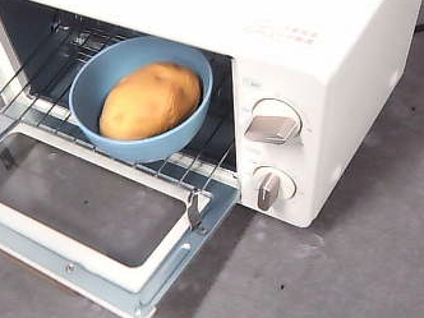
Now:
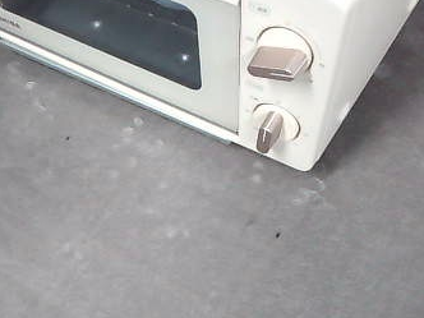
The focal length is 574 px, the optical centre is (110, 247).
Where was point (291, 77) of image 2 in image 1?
[283, 140]
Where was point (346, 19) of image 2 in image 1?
[327, 90]
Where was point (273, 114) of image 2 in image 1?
[271, 175]
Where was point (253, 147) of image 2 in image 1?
[255, 206]
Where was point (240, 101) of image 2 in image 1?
[241, 165]
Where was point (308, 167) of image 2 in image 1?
[307, 224]
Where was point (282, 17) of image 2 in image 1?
[273, 90]
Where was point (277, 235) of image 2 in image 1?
[282, 287]
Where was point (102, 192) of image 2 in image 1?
[118, 250]
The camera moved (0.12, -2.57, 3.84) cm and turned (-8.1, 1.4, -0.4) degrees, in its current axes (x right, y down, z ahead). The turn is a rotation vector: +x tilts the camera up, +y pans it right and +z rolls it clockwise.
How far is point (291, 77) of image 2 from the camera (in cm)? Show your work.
Match in image 1: (283, 140)
Lens distortion: small
Corrected for the turn = (283, 140) rotated by (8.1, -1.4, 0.4) degrees = (275, 55)
Shift in y = 55 - 77 = -22 px
Pixels from centre = 55 - 247 = -192 px
Depth = (focal length × move down - pixels from centre × move ahead) / shift = (574 × (-2.57) - (-192) × 3.84) / (-22) = (-1475.18 - (-737.28)) / (-22) = -737.9 / (-22) = 33.5 cm
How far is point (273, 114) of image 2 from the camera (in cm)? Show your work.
Match in image 1: (271, 175)
Lens distortion: small
Corrected for the turn = (271, 175) rotated by (8.1, -1.4, 0.4) degrees = (261, 92)
Shift in y = 92 - 114 = -22 px
Pixels from centre = 92 - 247 = -155 px
Depth = (focal length × move down - pixels from centre × move ahead) / shift = (574 × (-2.57) - (-155) × 3.84) / (-22) = (-1475.18 - (-595.2)) / (-22) = -879.98 / (-22) = 40.0 cm
